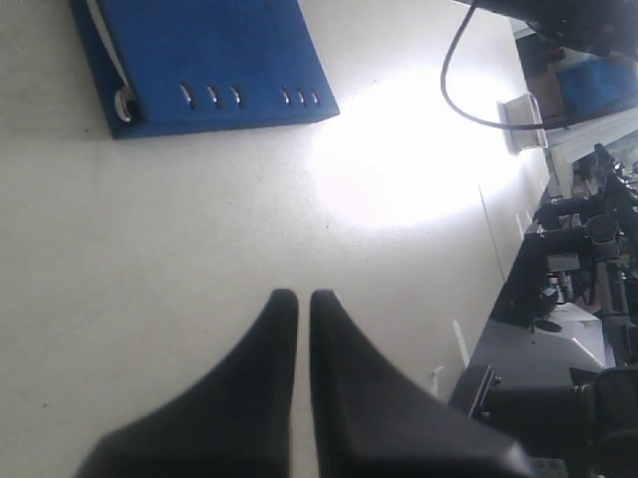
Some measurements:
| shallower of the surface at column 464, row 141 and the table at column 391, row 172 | table at column 391, row 172 |
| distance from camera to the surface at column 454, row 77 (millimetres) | 790 |
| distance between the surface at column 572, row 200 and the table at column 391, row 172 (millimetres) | 1100 |
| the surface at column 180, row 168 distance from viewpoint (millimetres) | 248 |
